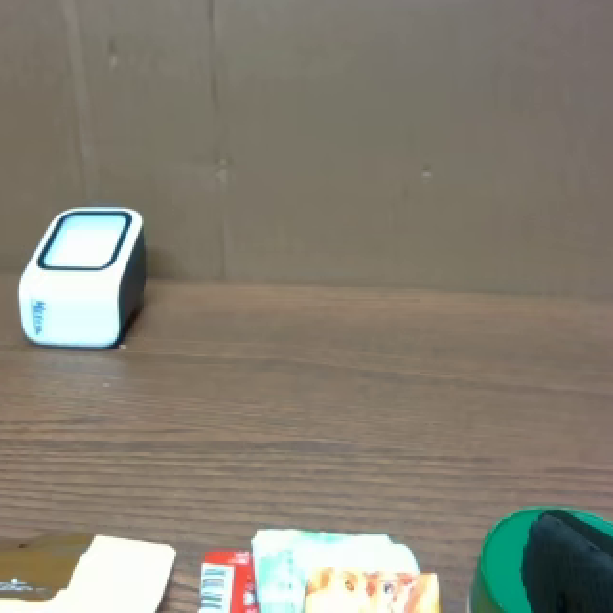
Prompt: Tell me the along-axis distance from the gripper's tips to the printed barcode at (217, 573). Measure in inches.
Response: 6.0 in

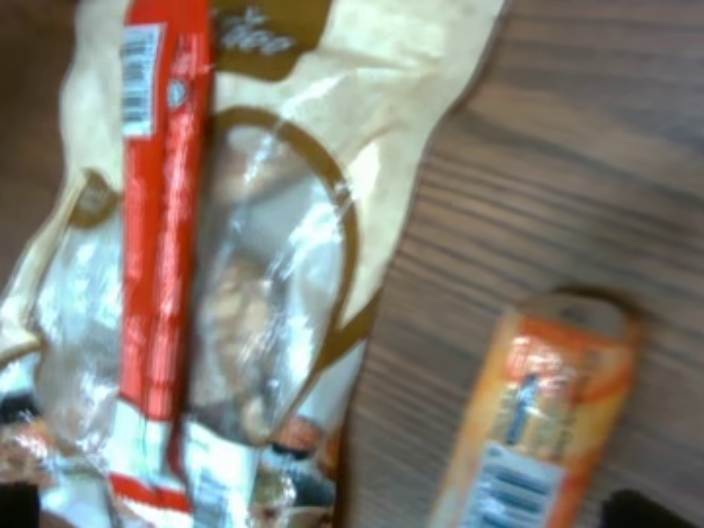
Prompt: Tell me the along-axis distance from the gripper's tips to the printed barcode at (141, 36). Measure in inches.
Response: 5.0 in

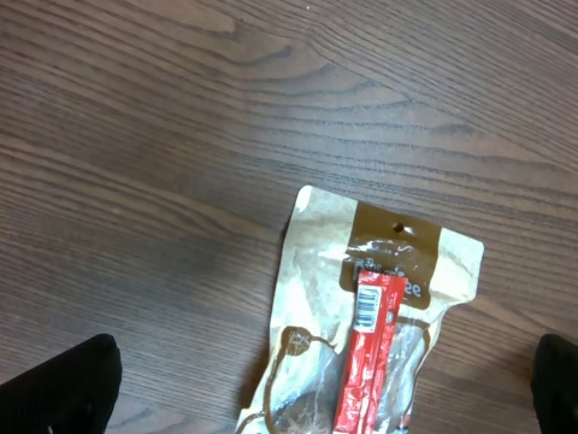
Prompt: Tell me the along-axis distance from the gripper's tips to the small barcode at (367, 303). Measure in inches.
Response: 5.6 in

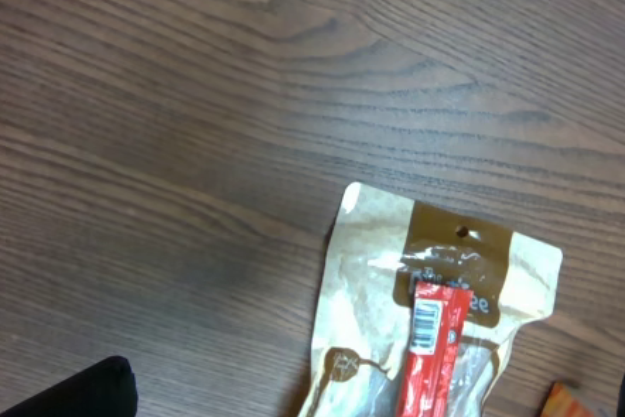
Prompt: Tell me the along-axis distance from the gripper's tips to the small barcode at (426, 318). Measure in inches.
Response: 5.6 in

